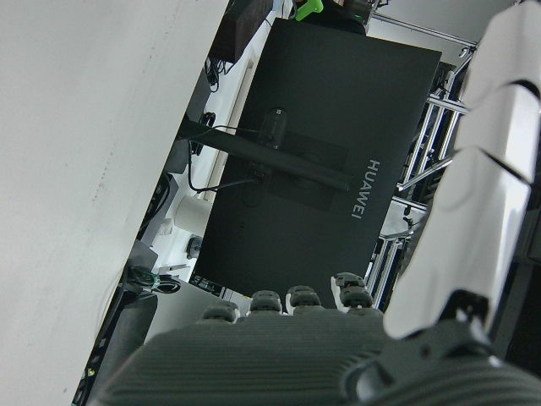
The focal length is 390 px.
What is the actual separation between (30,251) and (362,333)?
13.26 inches

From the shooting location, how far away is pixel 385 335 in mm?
88

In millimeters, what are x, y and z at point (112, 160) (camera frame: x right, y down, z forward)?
(-169, -48, 414)

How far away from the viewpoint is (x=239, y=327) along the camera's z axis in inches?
3.80

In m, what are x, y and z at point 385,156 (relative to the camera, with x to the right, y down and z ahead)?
(0.196, -0.085, 0.680)

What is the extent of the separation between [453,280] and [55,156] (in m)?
0.340

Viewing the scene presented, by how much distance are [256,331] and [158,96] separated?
423 mm

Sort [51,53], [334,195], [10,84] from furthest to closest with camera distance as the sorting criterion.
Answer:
[334,195]
[51,53]
[10,84]

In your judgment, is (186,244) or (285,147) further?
(186,244)

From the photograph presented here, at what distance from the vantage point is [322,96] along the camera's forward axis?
28.10 inches

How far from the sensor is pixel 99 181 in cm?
40.4

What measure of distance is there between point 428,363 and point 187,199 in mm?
851

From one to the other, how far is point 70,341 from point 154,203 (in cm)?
30.1

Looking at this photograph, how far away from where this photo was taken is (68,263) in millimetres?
401

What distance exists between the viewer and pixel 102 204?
16.80 inches

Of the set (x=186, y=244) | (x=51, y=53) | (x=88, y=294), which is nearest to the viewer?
(x=51, y=53)

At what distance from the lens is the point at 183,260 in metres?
1.063

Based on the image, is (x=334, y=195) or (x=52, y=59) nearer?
(x=52, y=59)

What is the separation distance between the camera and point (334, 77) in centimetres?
71.1

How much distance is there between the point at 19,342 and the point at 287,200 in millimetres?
467

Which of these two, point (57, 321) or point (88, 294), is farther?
point (88, 294)

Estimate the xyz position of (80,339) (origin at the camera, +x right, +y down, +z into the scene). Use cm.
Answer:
(-23.4, 16.4, 48.0)

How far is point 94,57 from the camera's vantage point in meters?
0.335
